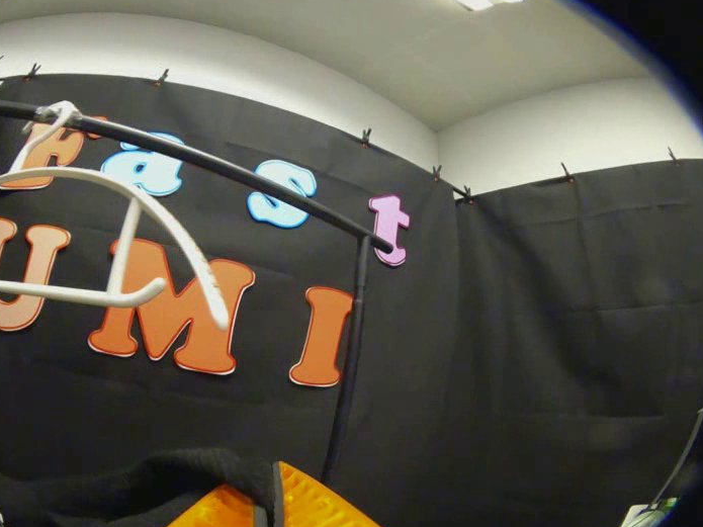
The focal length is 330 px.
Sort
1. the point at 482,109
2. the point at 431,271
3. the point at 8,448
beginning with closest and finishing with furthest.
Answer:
the point at 8,448, the point at 431,271, the point at 482,109

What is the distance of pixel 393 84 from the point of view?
6.984 ft

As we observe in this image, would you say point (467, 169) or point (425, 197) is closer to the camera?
point (425, 197)

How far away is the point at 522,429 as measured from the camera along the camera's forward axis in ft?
3.05

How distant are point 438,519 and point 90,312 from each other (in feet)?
4.86

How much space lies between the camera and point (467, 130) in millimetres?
2294

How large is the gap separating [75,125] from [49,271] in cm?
60.2

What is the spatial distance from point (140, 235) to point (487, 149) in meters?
2.29

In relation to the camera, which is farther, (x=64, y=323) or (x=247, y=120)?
(x=247, y=120)

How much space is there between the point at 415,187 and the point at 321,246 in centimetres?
59.6

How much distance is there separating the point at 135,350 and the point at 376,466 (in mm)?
883

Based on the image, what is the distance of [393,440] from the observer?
96.3 cm

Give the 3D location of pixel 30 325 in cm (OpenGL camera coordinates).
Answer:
(-72.9, -13.4, -46.0)

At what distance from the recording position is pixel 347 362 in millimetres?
394

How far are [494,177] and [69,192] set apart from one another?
2262mm

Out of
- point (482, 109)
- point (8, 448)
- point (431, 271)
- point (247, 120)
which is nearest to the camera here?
point (8, 448)

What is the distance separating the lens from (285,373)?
80.2cm

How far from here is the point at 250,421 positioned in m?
0.71

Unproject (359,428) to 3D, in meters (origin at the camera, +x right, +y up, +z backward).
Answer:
(0.054, -0.573, -0.896)

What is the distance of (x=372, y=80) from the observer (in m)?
2.11

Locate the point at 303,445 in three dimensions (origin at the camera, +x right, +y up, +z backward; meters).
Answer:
(-0.105, -0.574, -0.770)

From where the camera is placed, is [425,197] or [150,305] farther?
[425,197]

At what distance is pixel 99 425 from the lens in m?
0.49
